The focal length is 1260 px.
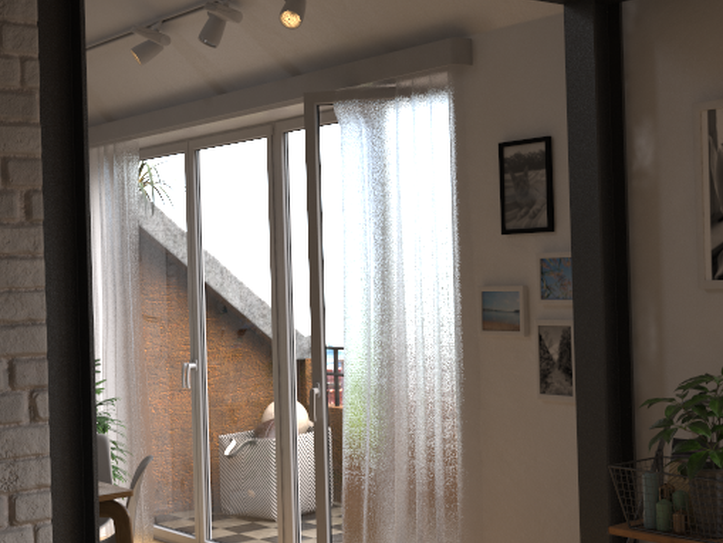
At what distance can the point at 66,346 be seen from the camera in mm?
2984

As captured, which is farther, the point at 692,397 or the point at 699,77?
the point at 699,77

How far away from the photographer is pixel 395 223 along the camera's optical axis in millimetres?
5057

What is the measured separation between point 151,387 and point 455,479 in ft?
10.2

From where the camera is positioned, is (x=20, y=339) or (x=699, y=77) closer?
(x=20, y=339)

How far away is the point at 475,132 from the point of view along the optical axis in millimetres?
4682

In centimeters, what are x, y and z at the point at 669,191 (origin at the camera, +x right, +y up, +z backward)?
(98, 25, -392)

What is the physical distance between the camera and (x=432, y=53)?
4.73 meters

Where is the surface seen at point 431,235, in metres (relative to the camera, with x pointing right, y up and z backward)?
(0.27, 0.14, -4.89)

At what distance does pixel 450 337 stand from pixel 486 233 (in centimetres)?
44

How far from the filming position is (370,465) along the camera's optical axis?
5.02 m

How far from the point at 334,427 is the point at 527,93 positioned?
5.40 feet

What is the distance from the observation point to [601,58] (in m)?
4.04

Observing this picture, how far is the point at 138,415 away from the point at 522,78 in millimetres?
3449

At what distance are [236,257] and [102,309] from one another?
1056 mm

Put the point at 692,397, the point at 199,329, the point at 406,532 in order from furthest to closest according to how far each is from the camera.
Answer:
the point at 199,329 > the point at 406,532 > the point at 692,397

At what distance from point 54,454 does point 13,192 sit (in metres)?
0.62

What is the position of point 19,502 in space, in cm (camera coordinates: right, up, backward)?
(-72, -49, -275)

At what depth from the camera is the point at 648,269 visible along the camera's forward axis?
3999 millimetres

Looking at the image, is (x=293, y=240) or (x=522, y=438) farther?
(x=293, y=240)

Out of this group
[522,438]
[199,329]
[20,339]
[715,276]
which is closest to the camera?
[20,339]

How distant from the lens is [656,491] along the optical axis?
3599 mm

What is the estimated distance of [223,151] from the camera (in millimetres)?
6725
